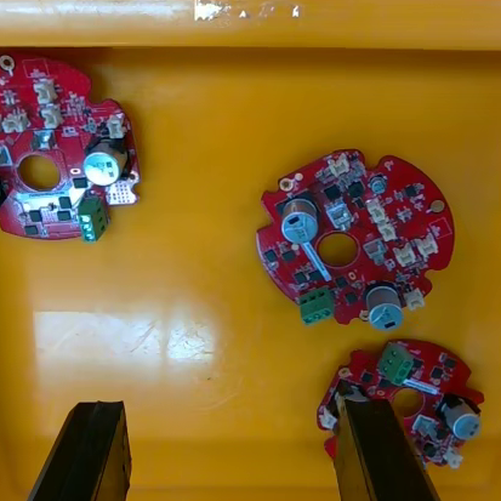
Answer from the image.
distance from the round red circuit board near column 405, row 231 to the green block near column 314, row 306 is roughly 2.2 inches
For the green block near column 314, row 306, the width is 0.7 inches.
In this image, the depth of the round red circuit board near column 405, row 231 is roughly 8.7 inches.
